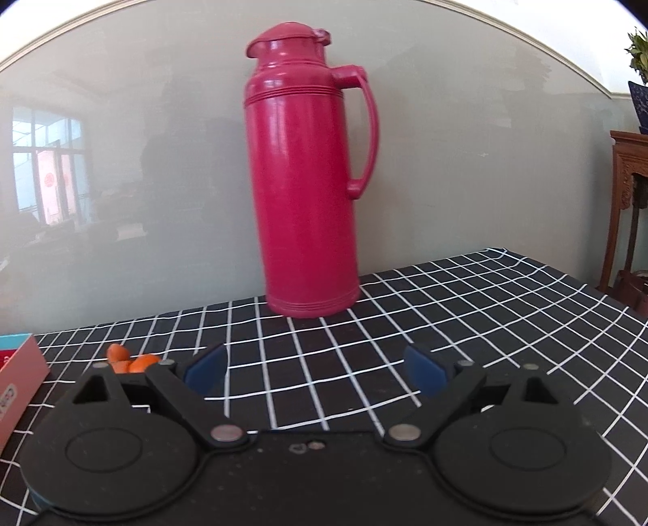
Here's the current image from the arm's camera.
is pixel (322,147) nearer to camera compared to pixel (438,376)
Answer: No.
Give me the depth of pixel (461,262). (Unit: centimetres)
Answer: 51.0
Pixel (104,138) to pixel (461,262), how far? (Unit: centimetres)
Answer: 64.2
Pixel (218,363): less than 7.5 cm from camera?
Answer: No.
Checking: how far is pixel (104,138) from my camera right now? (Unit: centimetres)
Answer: 34.3
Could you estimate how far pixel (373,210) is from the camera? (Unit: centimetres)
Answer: 48.7
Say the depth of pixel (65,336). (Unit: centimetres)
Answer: 35.2
